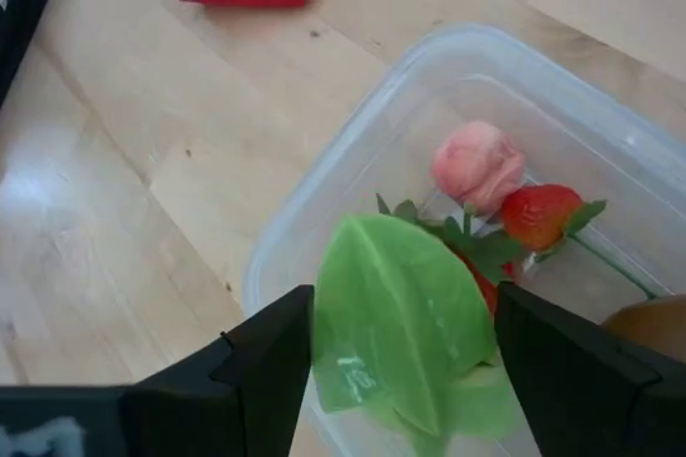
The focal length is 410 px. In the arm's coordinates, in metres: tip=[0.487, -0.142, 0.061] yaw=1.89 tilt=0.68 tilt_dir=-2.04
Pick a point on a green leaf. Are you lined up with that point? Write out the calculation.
Green leaf: pixel (403, 323)
Spot straight below the gripper: (402, 300)
Gap right in the picture: about 0.008 m
Gap up in the picture: about -0.004 m
Picture right, in the arm's axes = (cos(yaw), sin(yaw)) = (cos(1.89), sin(1.89)) = (-0.314, 0.949)
Picture up, in the arm's axes = (-sin(yaw), cos(yaw)) = (-0.949, -0.314)
Move = gap right * picture right + gap up * picture up = 0.008 * (-0.314, 0.949) + (-0.004) * (-0.949, -0.314) = (0.001, 0.009) m
New position = tip + move = (0.487, -0.142) + (0.001, 0.009) = (0.488, -0.133) m
Distance to move = sqrt(0.001^2 + 0.009^2) = 0.009 m
Lined up (within 0.02 m)? 0.009 < 0.02, so yes
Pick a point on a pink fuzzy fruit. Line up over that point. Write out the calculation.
Pink fuzzy fruit: pixel (479, 163)
Spot straight below the gripper: (402, 300)
Gap right in the picture: about 0.012 m
Gap up in the picture: about 0.046 m
Picture right, in the arm's axes = (cos(yaw), sin(yaw)) = (cos(1.89), sin(1.89)) = (-0.314, 0.949)
Picture up, in the arm's axes = (-sin(yaw), cos(yaw)) = (-0.949, -0.314)
Move = gap right * picture right + gap up * picture up = 0.012 * (-0.314, 0.949) + 0.046 * (-0.949, -0.314) = (-0.047, -0.003) m
New position = tip + move = (0.487, -0.142) + (-0.047, -0.003) = (0.440, -0.145) m
Distance to move = sqrt((-0.047)^2 + (-0.003)^2) = 0.047 m
Lined up before the move (within 0.02 m)? 0.047 >= 0.02, so no
